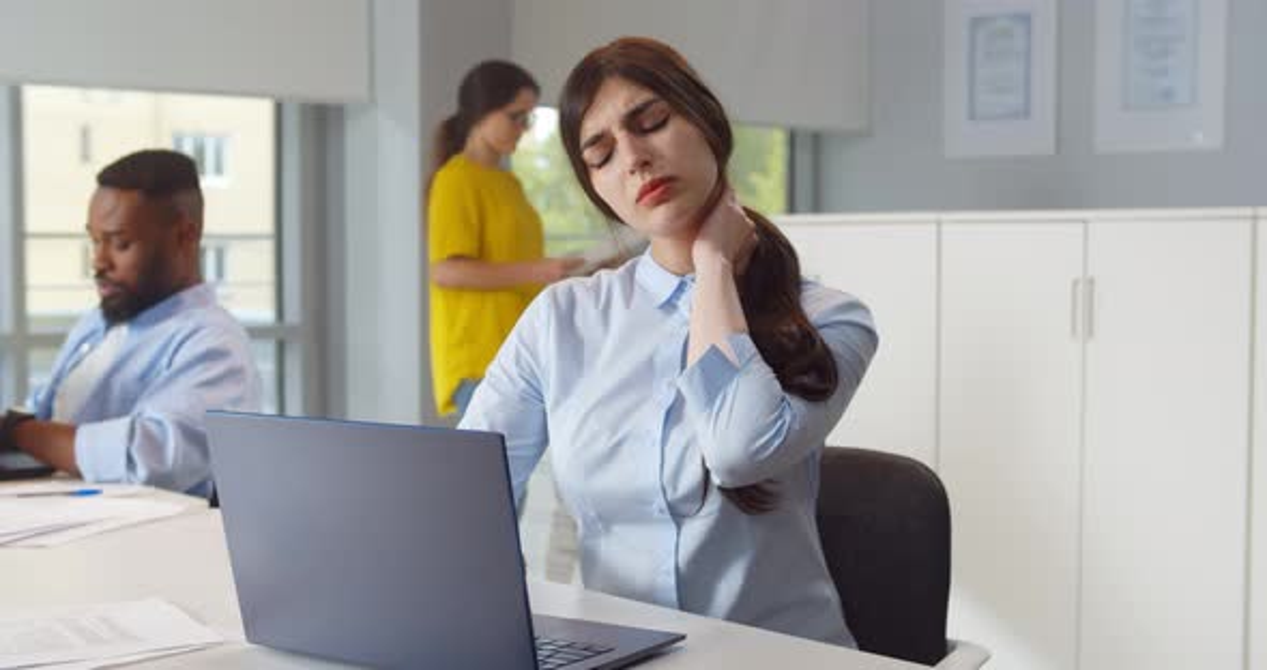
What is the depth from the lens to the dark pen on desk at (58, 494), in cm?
227.3
